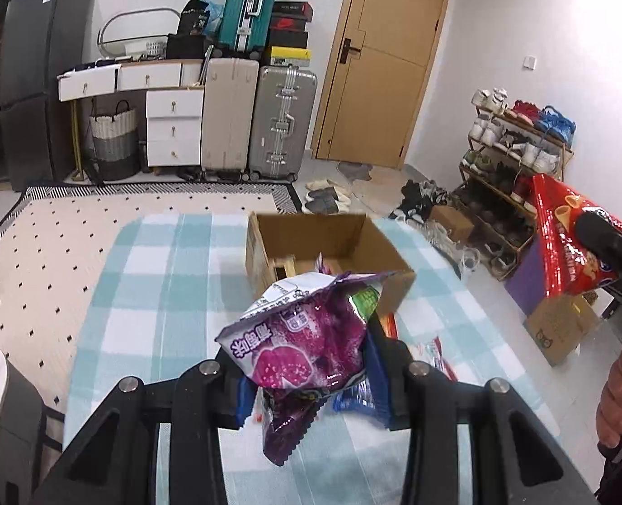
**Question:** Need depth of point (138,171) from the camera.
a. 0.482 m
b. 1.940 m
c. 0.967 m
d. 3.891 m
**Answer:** b

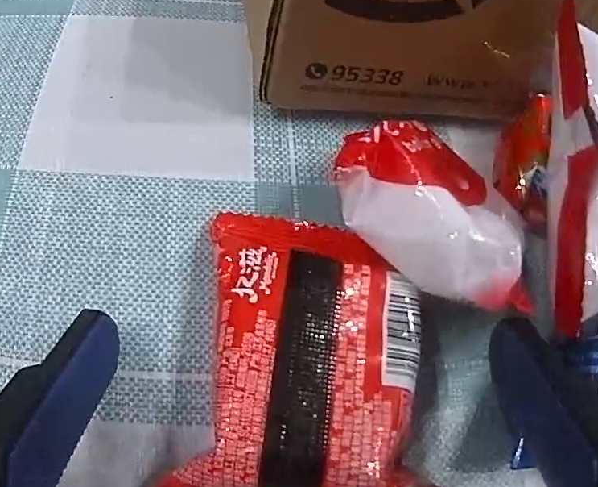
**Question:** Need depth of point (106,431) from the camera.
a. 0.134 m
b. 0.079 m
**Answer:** a

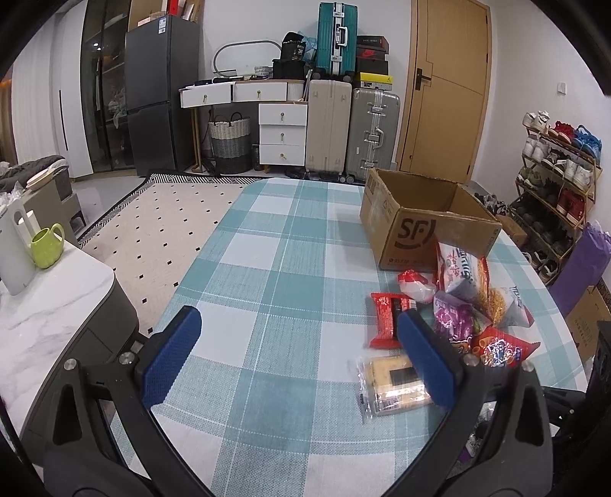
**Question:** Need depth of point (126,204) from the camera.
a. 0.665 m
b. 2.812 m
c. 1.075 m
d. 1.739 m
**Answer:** d

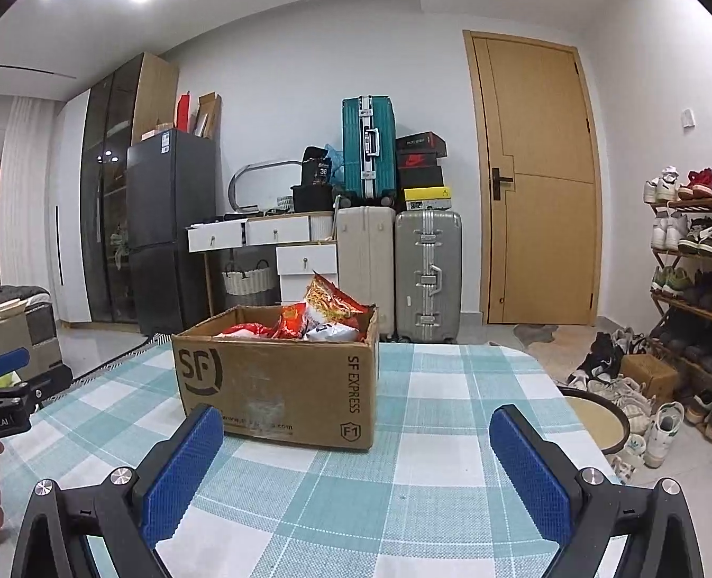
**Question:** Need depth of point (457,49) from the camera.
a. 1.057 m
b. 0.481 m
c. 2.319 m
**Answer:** c

